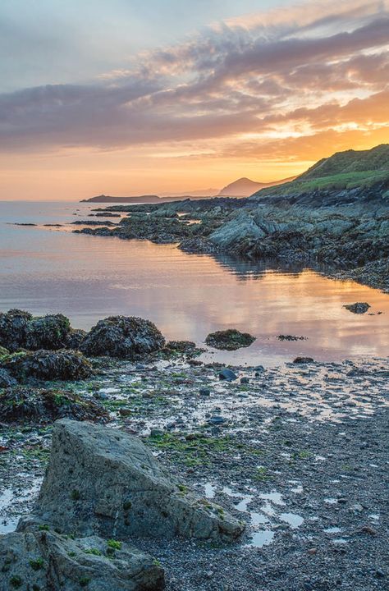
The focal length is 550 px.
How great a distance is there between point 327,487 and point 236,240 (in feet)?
151

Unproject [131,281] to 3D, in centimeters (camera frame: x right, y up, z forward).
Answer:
(-361, 78, 3177)

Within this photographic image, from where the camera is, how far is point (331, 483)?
7.75 meters

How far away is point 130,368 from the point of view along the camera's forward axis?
15.0 metres

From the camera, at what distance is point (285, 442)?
30.3ft

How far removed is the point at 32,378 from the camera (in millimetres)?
13273

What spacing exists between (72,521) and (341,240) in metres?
45.0

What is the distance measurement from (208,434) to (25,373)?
5715mm

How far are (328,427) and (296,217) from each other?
68.1 m

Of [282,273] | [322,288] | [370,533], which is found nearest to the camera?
[370,533]

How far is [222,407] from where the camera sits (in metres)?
11.2

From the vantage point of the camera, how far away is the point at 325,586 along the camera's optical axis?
5469 mm

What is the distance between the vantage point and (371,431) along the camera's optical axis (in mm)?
9789

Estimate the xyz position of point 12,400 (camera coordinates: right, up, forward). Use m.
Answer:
(-3.45, -1.98, 10.48)

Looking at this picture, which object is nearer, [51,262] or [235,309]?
[235,309]

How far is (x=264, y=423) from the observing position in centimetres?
1020

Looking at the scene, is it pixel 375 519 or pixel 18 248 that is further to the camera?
pixel 18 248

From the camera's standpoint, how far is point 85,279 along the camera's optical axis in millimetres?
32562

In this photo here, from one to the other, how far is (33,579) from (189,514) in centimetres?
197

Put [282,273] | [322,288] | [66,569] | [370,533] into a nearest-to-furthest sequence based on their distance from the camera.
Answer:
[66,569] < [370,533] < [322,288] < [282,273]

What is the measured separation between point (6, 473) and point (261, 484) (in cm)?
361

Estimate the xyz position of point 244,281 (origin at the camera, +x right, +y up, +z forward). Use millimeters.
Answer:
(2936, 849, 32688)
